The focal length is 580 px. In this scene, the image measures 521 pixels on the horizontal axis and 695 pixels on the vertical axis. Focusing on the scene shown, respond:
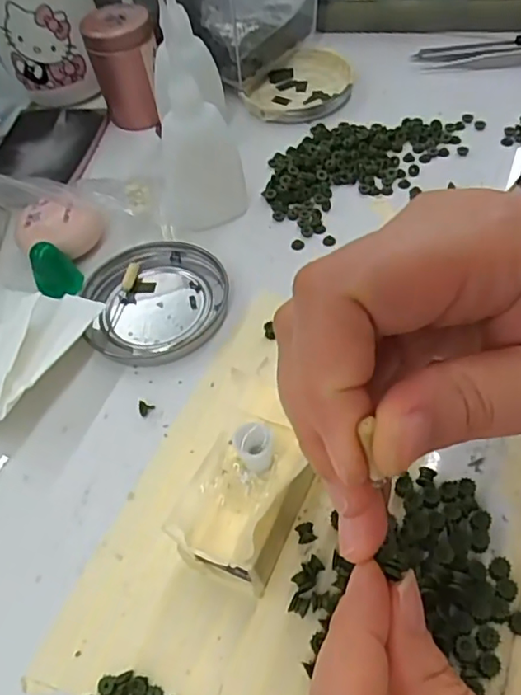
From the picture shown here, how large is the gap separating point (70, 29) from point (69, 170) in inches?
4.04

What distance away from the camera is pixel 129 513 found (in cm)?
25.0

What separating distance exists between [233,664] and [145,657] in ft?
0.11

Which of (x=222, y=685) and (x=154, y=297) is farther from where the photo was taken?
(x=154, y=297)

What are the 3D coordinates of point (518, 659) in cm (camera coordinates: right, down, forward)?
(9.0, 10.9, 19.7)

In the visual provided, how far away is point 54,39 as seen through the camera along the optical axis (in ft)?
1.35

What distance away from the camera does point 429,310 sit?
12.4 centimetres

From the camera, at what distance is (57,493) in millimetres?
261

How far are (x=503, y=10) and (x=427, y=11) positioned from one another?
0.05m

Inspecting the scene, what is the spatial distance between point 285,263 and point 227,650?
199 mm

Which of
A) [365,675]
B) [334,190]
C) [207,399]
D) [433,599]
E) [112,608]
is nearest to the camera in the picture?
[365,675]

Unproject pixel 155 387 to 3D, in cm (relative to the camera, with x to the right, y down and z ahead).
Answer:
(-5.1, 2.0, 28.7)

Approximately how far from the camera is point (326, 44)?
0.45 metres

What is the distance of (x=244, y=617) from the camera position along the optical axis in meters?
0.22

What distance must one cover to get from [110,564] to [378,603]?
13.7 centimetres

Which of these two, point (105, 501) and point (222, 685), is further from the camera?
point (105, 501)

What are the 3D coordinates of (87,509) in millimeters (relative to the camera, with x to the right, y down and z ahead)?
(-75, 71, 254)

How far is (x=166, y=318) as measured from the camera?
12.25 inches

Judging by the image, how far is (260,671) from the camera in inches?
8.11

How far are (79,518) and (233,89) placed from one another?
1.021 ft

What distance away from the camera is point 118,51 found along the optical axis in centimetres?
38.3

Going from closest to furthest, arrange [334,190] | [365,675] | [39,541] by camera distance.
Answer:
[365,675] < [39,541] < [334,190]

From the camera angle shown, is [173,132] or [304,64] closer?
[173,132]
